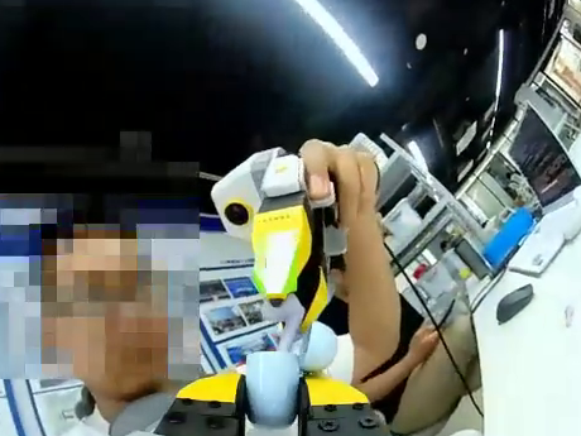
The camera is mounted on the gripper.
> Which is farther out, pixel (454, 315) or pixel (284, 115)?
Pixel (284, 115) is the more distant one.
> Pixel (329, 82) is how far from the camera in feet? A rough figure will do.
Close to 8 feet.
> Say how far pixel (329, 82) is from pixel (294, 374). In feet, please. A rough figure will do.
Approximately 9 feet.
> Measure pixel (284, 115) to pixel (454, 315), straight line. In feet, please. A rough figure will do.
approx 8 feet
